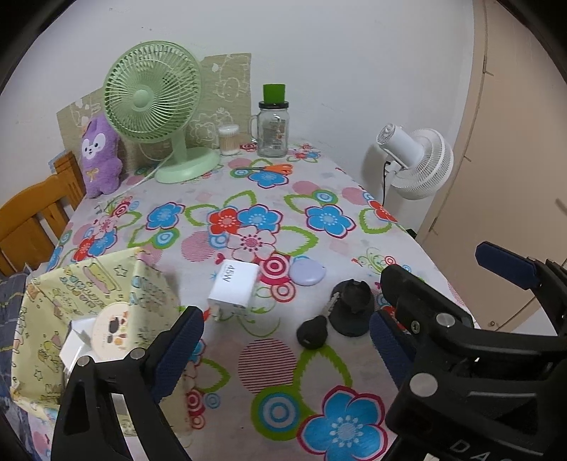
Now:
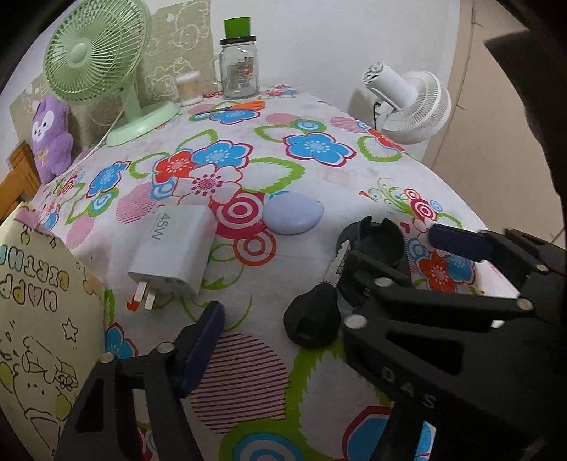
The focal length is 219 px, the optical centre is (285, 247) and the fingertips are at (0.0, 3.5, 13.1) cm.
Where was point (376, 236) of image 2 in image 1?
[355, 290]
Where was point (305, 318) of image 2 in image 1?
[308, 333]
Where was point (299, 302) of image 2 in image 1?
[306, 324]
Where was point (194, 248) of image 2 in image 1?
[251, 290]
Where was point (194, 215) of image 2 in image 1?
[251, 270]
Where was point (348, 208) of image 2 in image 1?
[342, 270]
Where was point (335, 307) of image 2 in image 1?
[325, 328]
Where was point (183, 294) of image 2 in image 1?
[239, 314]
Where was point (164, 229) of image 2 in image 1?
[231, 276]
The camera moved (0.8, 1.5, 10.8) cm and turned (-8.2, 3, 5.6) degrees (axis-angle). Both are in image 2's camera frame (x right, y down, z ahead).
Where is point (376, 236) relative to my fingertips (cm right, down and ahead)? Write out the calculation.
Same point in image 1: (355, 290)
Lens distortion: small
With the camera's turn undone = (355, 290) rotated by (8.2, -3, -5.6) degrees = (344, 252)
Parallax in x = 344 - 376 = -32 px
Pixels from centre = 344 - 285 = 59 px
Depth = (focal length × move right - pixels from centre × move ahead) / parallax = (219 × 0.8 - 59 × 10.8) / (-32) = (175.2 - 637.2) / (-32) = -462 / (-32) = 14.4 cm
Right of the camera ≈ 6.4 cm
Down from the camera ≈ -0.8 cm
From the fingertips = (right, down, depth) - fingertips = (6.4, -0.8, 14.4) - (0.0, 3.5, 13.1) = (6.4, -4.3, 1.3) cm
Between the fingers? no
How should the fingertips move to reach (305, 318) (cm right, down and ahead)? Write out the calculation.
Same point in image 1: (308, 333)
Lens distortion: too large to triangulate
Depth by eye ≈ 11.4 cm
Right of the camera ≈ 1.1 cm
Down from the camera ≈ 3.9 cm
From the fingertips = (right, down, depth) - fingertips = (1.1, 3.9, 11.4) - (0.0, 3.5, 13.1) = (1.1, 0.4, -1.7) cm
Between the fingers? yes
